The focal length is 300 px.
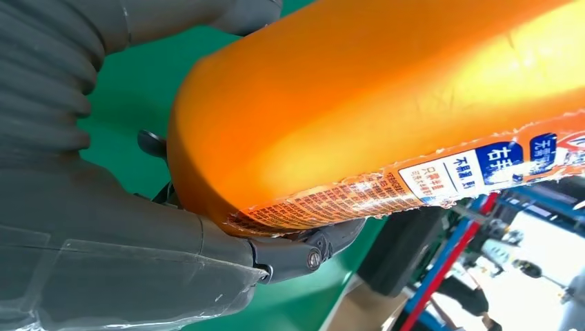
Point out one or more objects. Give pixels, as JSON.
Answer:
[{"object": "bottle", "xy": [386, 103]}]

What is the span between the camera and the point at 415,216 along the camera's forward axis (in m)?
0.754
